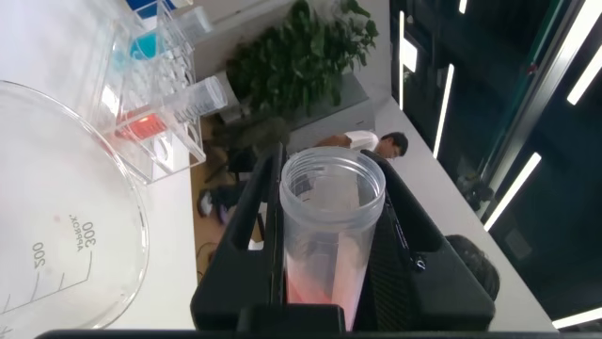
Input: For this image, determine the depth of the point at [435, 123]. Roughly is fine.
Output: 17 ft
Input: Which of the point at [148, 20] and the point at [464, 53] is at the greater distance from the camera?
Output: the point at [464, 53]
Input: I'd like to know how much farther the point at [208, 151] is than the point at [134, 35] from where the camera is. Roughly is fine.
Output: 8 ft
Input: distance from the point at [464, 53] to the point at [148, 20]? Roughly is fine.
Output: 15 ft
